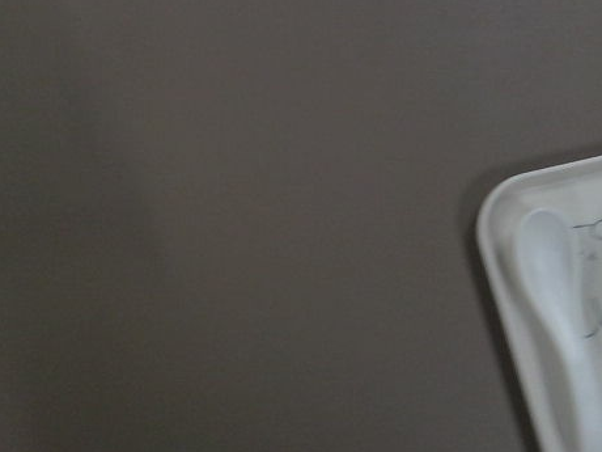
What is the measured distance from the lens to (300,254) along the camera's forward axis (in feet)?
1.12

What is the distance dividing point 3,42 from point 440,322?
287 mm

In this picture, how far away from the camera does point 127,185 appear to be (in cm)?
33.9

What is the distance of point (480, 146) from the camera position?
0.35 metres

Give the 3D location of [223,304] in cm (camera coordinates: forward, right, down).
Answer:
(33.8, -4.2, 4.3)

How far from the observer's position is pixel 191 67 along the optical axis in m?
0.34

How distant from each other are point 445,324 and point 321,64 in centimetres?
16.4

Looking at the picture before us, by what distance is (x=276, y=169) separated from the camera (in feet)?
1.12

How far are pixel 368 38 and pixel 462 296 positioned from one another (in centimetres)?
15.8

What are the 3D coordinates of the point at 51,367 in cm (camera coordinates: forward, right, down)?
(33.3, -13.2, 7.5)

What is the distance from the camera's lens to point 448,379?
33.9 cm

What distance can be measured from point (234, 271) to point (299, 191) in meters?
0.06

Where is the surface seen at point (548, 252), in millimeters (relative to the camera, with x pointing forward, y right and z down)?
(331, 137, 15)

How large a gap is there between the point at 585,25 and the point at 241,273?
0.25 meters

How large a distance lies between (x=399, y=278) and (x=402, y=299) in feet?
0.04

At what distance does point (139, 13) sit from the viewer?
0.34 meters

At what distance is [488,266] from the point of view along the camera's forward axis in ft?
1.09

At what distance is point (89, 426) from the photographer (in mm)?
332
